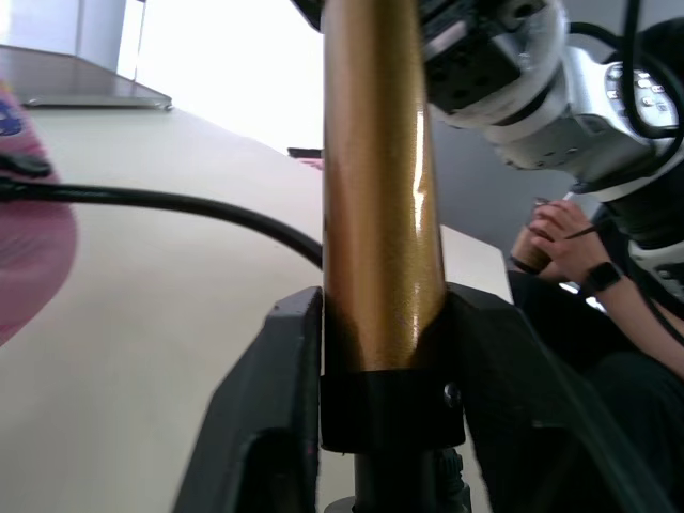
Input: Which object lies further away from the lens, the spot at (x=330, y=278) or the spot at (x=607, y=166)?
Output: spot at (x=607, y=166)
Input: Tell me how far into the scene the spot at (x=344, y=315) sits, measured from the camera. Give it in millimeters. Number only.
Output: 87
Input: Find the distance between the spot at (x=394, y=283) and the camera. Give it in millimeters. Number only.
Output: 85
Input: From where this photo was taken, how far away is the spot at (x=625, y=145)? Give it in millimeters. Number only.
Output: 230
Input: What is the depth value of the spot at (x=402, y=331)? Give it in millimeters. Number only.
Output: 82
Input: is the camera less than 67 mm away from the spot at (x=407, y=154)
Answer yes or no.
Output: no
